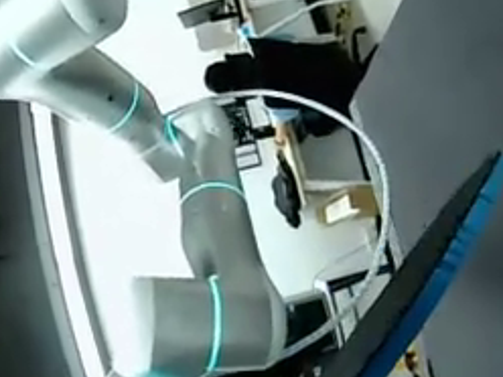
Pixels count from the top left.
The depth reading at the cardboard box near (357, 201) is one hundred four inches.
